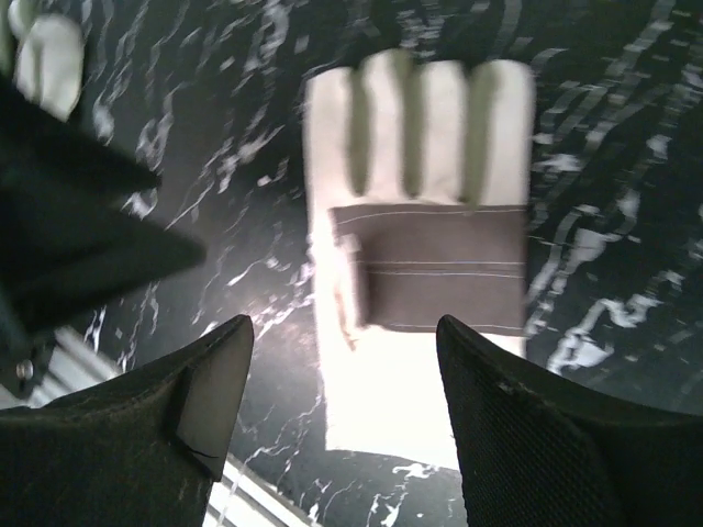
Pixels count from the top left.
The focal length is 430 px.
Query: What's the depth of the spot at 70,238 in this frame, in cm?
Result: 16.5 cm
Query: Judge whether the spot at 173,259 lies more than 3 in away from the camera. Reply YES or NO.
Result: YES
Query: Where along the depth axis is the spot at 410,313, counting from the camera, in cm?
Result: 27.1 cm
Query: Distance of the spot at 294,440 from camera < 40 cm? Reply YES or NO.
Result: YES
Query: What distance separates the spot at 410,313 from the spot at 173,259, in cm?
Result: 14.4 cm
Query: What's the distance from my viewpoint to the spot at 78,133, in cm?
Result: 23.7 cm
